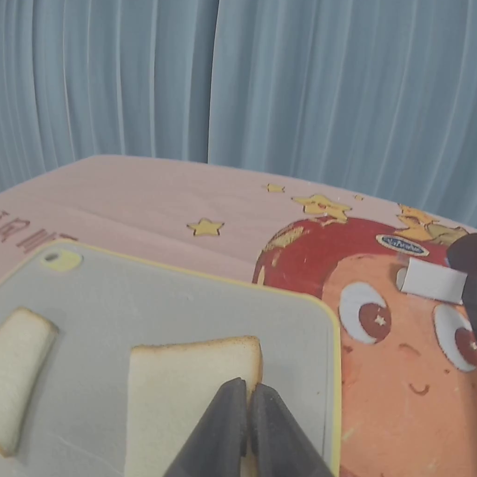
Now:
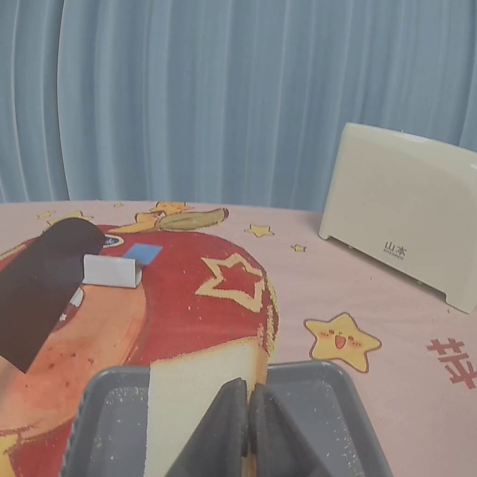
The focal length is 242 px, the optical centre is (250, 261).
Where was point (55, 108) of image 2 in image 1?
[203, 68]
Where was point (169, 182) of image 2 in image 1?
[324, 170]
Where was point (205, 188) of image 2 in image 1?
[357, 182]
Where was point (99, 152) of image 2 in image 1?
[249, 124]
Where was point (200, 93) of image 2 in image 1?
[374, 85]
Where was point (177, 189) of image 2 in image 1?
[329, 179]
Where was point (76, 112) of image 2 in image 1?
[231, 77]
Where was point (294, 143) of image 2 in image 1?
[456, 156]
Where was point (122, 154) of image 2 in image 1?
[277, 130]
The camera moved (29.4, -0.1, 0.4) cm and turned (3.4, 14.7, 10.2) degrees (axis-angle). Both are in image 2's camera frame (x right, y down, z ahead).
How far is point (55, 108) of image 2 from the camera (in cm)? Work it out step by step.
In image 1: (203, 68)
Lens distortion: too large to triangulate
Depth by eye ≈ 67.7 cm
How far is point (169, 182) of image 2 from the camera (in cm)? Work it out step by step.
In image 1: (324, 170)
Lens distortion: too large to triangulate
Depth by eye ≈ 86.5 cm
